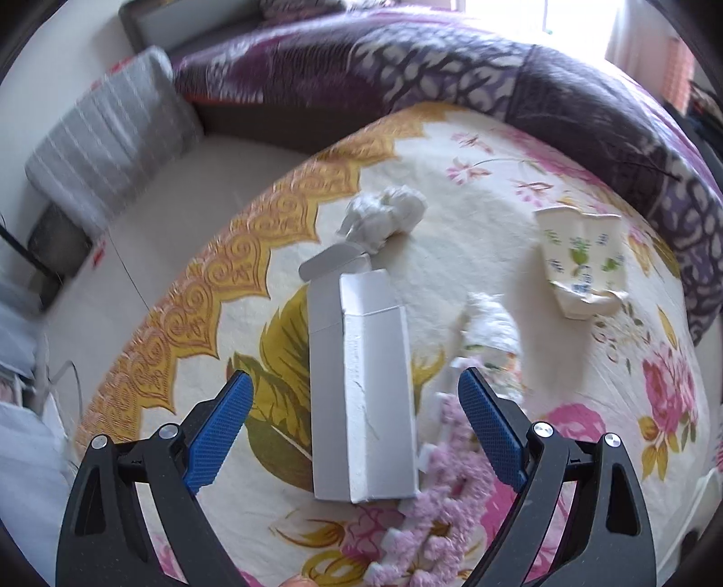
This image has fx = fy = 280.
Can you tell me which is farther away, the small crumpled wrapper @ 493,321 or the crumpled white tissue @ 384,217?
Checking the small crumpled wrapper @ 493,321 against the crumpled white tissue @ 384,217, the farther from the camera turns out to be the crumpled white tissue.
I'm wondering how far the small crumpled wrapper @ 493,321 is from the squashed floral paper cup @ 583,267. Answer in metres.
The squashed floral paper cup @ 583,267 and the small crumpled wrapper @ 493,321 sit about 0.095 metres from each other.
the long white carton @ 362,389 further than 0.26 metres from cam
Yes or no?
no
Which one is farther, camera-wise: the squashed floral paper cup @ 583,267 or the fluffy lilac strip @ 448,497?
Between the fluffy lilac strip @ 448,497 and the squashed floral paper cup @ 583,267, the one that lies farther from the camera is the squashed floral paper cup.
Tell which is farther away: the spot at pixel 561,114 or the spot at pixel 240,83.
Between the spot at pixel 240,83 and the spot at pixel 561,114, the one that lies farther from the camera is the spot at pixel 240,83.
